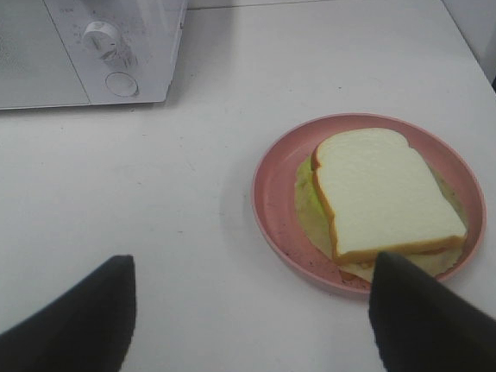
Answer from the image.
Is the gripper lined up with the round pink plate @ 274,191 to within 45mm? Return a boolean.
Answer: false
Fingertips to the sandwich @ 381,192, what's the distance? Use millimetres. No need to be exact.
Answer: around 281mm
